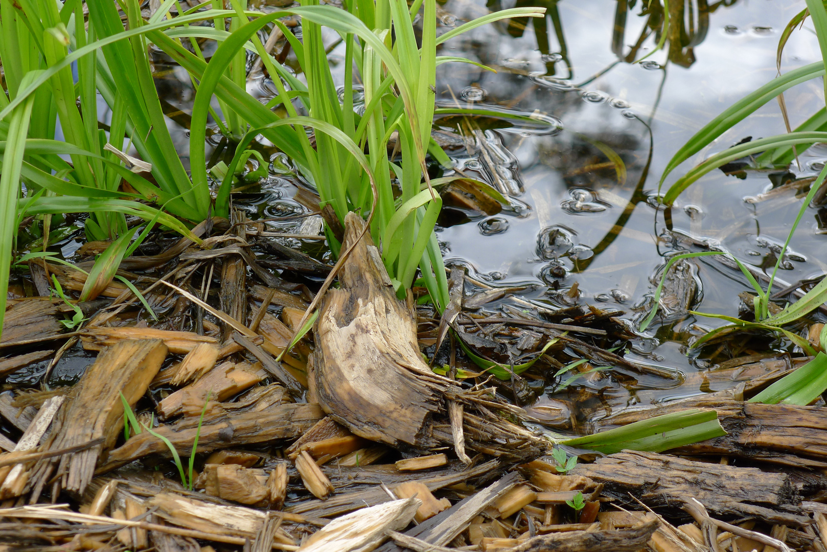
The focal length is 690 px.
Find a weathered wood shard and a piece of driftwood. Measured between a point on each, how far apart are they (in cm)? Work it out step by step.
Weathered wood shard: pixel (374, 353), depth ≈ 44.5 cm
Piece of driftwood: pixel (696, 484), depth ≈ 42.2 cm
Offset in the image plane ≈ 21.4 cm
Depth offset = 44.5 - 42.2 = 2.3 cm
Distance = sqrt(offset in the image plane^2 + depth offset^2) = sqrt(21.4^2 + 2.3^2) = 21.5 cm
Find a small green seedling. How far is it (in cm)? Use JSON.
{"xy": [74, 307], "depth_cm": 48.3}
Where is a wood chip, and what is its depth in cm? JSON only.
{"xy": [421, 462], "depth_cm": 42.1}
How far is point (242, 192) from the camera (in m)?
0.628
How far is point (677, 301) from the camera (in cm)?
56.8
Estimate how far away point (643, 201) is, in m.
0.654
